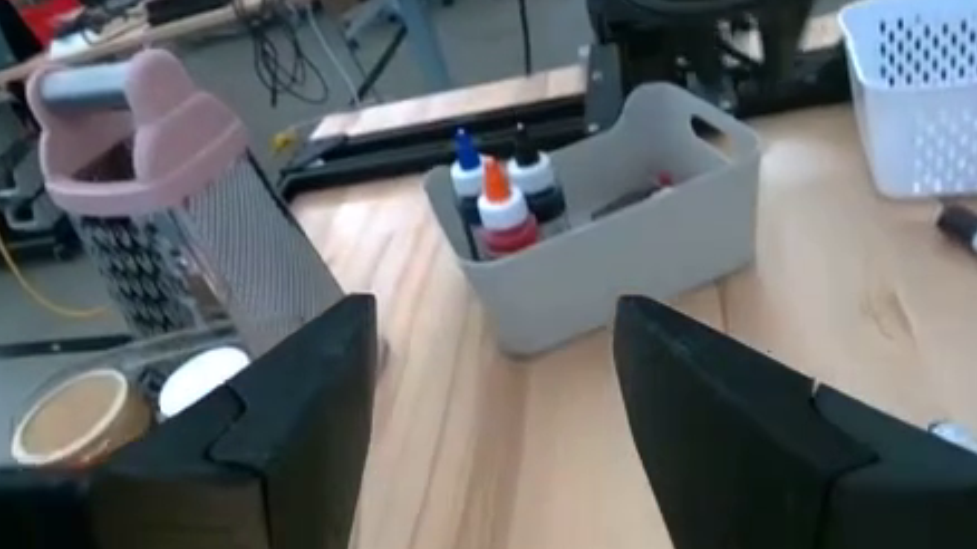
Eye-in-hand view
**Which way, right or left, should a helper shove the grater, as seen by the camera, so the gap between it and the gripper grows?**
Left.

**In photo terms, if a rope tied to the small grey bin at pixel [668, 244] is pulled rightwards, does the small grey bin at pixel [668, 244] move away from the centre or toward the centre?**
Away from the centre.

**Would you be wrong to say the grater is in neither the centre nor the right of the picture?**
No.

**Hit the small grey bin at pixel [668, 244] sideways toward the farthest side edge of the frame. Which way is that, right or left?**
Left.

